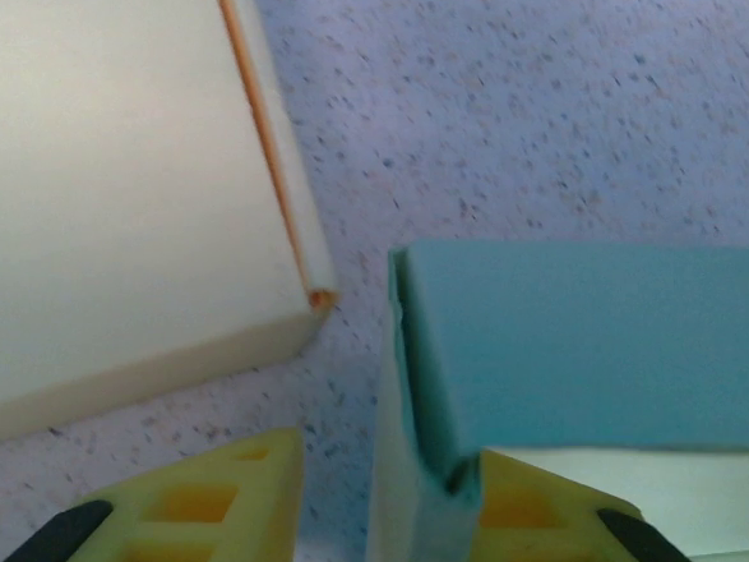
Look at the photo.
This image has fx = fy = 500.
Distance of the paper box located at [133, 245] from the lens?
A. 21.2 centimeters
B. 4.8 centimeters
C. 44.7 centimeters
D. 10.1 centimeters
=> D. 10.1 centimeters
Which horizontal and vertical shift centers the end effector on the paper box located at [133, 245]?
A. left: 4.5 centimeters / up: 3.2 centimeters
B. right: 4.5 centimeters / down: 3.2 centimeters
C. left: 4.5 centimeters / down: 3.2 centimeters
D. right: 4.5 centimeters / up: 3.2 centimeters
=> A. left: 4.5 centimeters / up: 3.2 centimeters
